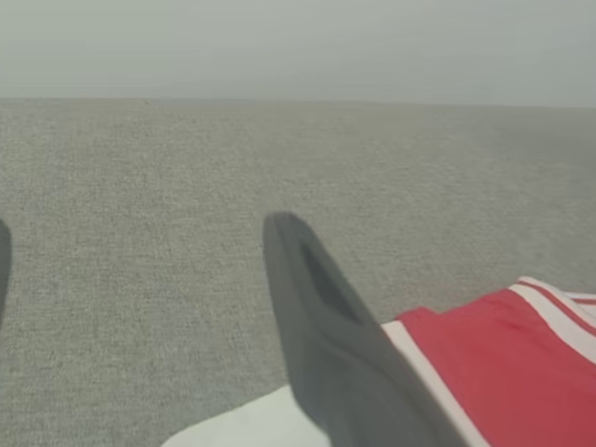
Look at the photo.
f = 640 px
Query: Note to self: check how much farther pixel <228, 105> is from the camera than pixel <221, 327>.
Result: 196 mm.
Query: Work out how far pixel <109, 208> is from the camera's viewpoint.
Result: 319 mm.
Query: Which is the far one, pixel <350, 139> or pixel <472, 370>?
Result: Pixel <350, 139>.
